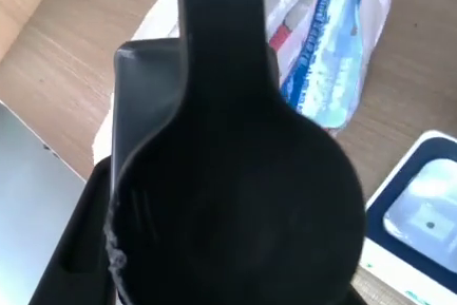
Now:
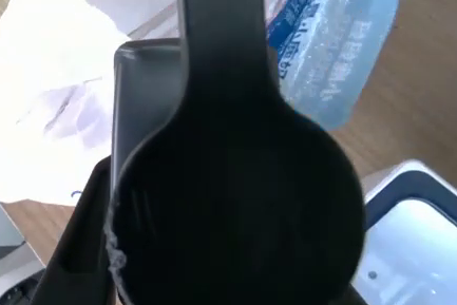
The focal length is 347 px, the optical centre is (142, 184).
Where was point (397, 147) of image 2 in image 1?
[437, 121]
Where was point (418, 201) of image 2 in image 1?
[446, 160]
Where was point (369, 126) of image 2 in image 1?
[408, 108]
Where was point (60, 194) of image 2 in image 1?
hidden
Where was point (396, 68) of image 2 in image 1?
[423, 57]
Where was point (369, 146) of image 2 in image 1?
[411, 124]
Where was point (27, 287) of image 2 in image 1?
hidden
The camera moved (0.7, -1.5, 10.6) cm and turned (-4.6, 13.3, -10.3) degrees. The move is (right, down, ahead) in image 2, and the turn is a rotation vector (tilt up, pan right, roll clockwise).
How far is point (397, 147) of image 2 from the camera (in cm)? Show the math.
Same point in image 1: (437, 121)
Lens distortion: small
Without the rotation = (437, 121) rotated by (4.6, -13.3, 10.3) degrees = (329, 144)
Disparity in x = 329 - 397 = -68 px
Pixels from centre = 329 - 142 = 187 px
Depth = (focal length * move right - pixels from centre * move ahead) / disparity = (347 * 0.7 - 187 * 10.6) / (-68) = (242.9 - 1982.2) / (-68) = -1739.3 / (-68) = 25.6 cm
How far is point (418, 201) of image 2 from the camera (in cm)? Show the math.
Same point in image 1: (446, 160)
Lens distortion: small
Without the rotation = (446, 160) rotated by (4.6, -13.3, 10.3) degrees = (328, 178)
Disparity in x = 328 - 418 = -90 px
Pixels from centre = 328 - 142 = 186 px
Depth = (focal length * move right - pixels from centre * move ahead) / disparity = (347 * 0.7 - 186 * 10.6) / (-90) = (242.9 - 1971.6) / (-90) = -1728.7 / (-90) = 19.2 cm
